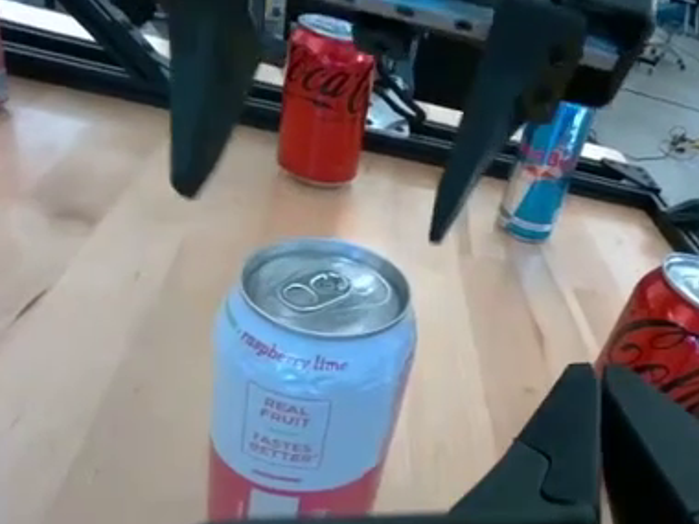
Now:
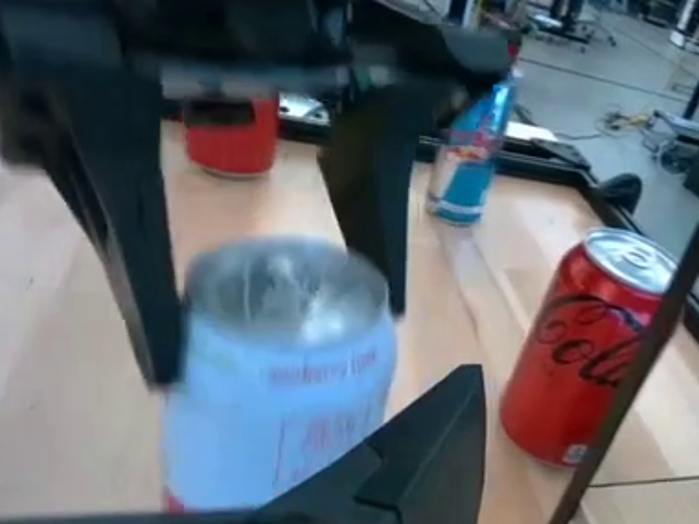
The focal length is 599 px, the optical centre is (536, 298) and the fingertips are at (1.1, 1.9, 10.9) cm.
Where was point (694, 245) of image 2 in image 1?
out of view
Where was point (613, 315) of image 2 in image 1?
[689, 341]
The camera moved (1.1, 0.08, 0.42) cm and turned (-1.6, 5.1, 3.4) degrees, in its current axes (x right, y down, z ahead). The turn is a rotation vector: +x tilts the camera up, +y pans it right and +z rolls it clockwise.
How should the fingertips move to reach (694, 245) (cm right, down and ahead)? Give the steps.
In image 1: out of view, so can't triangulate
Depth ≈ 19.9 cm
Right of the camera = (x − centre x) × depth ÷ focal length = (694 − 536) × 19.9 ÷ 599 = 5.2 cm
Down from the camera = (y − centre y) × depth ÷ focal length = (245 − 298) × 19.9 ÷ 599 = -1.8 cm
Offset = (right, down, depth) − fingertips = (5.2, -1.8, 19.9) − (1.1, 1.9, 10.9) = (4.1, -3.7, 9.0) cm
Between the fingers? no
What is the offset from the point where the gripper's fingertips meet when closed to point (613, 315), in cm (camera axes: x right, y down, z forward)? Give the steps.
In image 1: (689, 341)
Lens distortion: small
Corrected for the turn = (689, 341) rotated by (1.6, -5.1, -3.4) degrees = (635, 316)
Disparity in x = 635 − 613 = 22 px
Pixels from centre = 635 − 536 = 99 px
Depth = (focal length × move right − pixels from centre × move ahead) ÷ disparity = (599 × 1.1 − 99 × 0.42) ÷ 22 = (658.9 − 41.58) ÷ 22 = 617.32 ÷ 22 = 28.1 cm
Right of the camera = (x − centre x) × depth ÷ focal length = (613 − 536) × 28.1 ÷ 599 = 3.6 cm
Down from the camera = (y − centre y) × depth ÷ focal length = (315 − 298) × 28.1 ÷ 599 = 0.8 cm
Offset = (right, down, depth) − fingertips = (3.6, 0.8, 28.1) − (1.1, 1.9, 10.9) = (2.5, -1.1, 17.2) cm
Between the fingers? no
